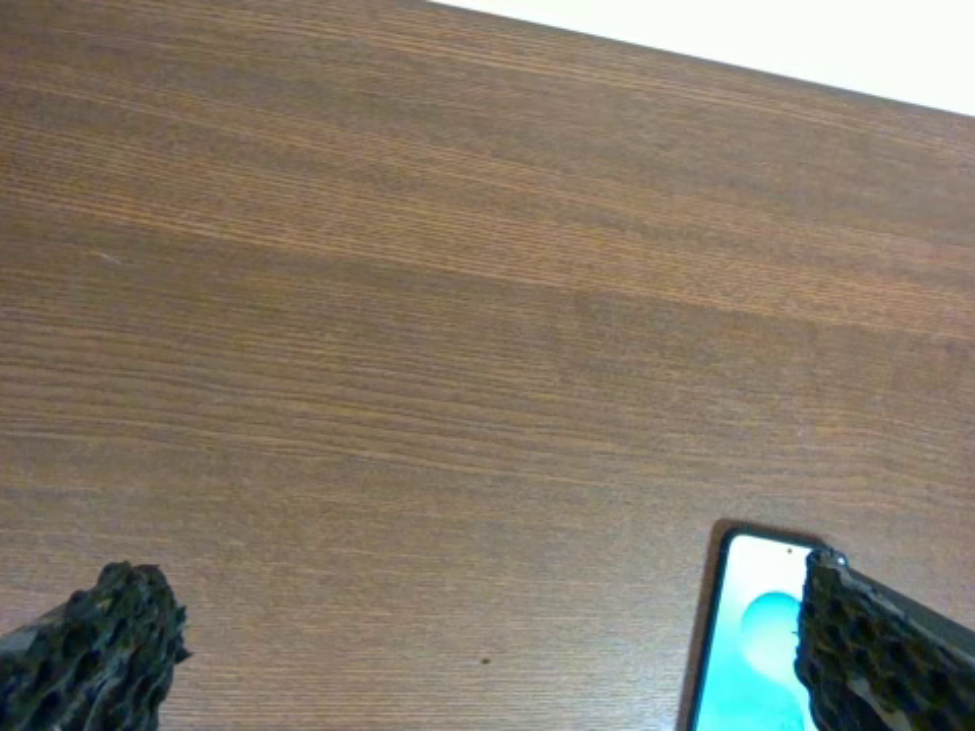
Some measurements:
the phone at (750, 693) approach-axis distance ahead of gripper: 17 centimetres
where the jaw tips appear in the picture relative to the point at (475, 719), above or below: above
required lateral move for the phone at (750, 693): right
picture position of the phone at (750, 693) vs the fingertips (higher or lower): lower
